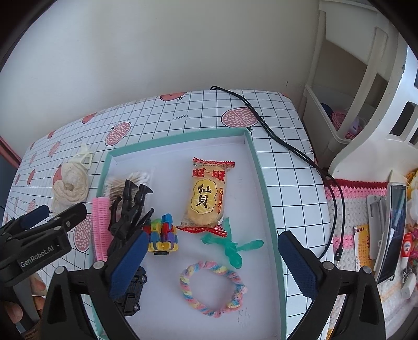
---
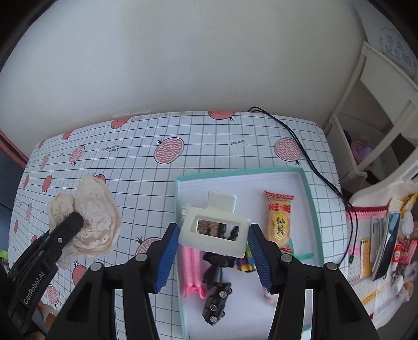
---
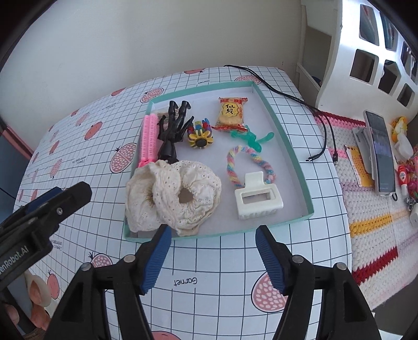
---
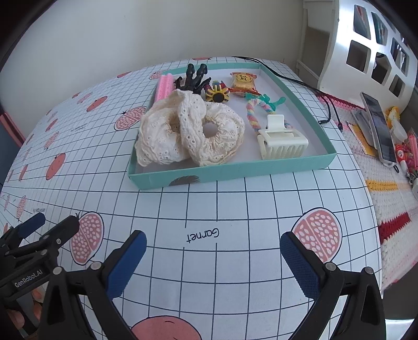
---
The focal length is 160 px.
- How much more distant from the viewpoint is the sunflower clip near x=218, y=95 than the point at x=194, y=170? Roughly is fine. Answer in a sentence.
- That's about 7 cm.
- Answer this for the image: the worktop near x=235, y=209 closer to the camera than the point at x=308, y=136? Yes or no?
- yes
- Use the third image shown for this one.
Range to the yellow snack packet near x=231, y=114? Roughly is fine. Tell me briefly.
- Around 24 cm.
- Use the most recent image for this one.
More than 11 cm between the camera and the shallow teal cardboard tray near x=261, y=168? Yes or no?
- yes
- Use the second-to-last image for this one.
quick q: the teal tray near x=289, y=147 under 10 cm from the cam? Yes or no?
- no
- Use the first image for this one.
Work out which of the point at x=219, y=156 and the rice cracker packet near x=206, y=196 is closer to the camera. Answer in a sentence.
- That would be the rice cracker packet near x=206, y=196.
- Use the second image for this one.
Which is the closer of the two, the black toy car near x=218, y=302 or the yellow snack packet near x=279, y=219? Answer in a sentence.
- That's the black toy car.
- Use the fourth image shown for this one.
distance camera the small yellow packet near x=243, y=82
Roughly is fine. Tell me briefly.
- About 23 cm.
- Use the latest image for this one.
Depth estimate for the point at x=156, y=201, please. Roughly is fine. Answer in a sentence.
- The depth is 16 cm.
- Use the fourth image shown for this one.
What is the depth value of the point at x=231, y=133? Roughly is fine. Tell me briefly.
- Somewhere near 16 cm.
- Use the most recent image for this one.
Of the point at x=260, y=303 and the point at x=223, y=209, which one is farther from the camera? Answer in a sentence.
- It's the point at x=223, y=209.
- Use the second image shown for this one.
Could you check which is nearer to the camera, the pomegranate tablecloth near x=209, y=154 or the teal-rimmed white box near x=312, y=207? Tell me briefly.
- Going with the teal-rimmed white box.
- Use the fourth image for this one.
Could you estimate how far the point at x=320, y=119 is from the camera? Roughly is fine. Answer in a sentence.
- Its depth is about 22 cm.
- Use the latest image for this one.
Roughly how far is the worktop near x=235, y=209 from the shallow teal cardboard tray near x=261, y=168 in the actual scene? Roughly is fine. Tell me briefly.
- ~5 cm
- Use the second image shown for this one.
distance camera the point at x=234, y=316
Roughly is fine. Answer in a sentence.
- The point at x=234, y=316 sits about 19 cm away.
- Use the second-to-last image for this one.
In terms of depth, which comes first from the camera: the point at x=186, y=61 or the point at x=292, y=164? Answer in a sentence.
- The point at x=292, y=164 is nearer.
